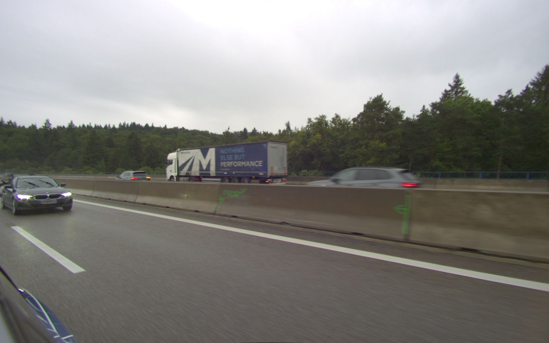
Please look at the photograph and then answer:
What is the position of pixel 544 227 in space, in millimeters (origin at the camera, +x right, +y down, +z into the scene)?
(4137, 829, 4302)

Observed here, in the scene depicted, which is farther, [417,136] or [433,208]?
[417,136]

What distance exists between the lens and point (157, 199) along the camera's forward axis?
39.9ft

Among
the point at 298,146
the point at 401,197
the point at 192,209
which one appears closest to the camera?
the point at 401,197

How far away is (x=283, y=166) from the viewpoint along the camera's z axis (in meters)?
22.7

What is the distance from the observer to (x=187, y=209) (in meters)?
10.4

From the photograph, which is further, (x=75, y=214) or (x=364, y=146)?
(x=364, y=146)

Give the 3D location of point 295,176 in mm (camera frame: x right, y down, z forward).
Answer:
(2027, 476, 22869)

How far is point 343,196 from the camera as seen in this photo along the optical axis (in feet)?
21.3

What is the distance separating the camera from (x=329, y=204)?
22.1ft

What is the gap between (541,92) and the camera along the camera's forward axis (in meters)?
44.9

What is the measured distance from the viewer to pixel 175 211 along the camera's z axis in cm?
1083

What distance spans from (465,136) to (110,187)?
131 ft

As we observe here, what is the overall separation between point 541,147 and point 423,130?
1560 centimetres

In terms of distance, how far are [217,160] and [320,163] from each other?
18.3 meters

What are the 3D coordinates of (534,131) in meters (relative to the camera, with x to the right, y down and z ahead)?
(31.25, -4.44, 33.75)

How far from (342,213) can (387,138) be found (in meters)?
32.7

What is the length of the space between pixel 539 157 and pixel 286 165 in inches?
1355

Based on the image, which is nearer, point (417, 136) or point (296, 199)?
point (296, 199)

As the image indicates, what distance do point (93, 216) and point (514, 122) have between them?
43833 millimetres

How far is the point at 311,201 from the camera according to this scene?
7.03 meters

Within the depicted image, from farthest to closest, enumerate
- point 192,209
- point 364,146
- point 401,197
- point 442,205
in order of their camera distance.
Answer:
1. point 364,146
2. point 192,209
3. point 401,197
4. point 442,205

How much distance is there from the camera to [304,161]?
2389 centimetres
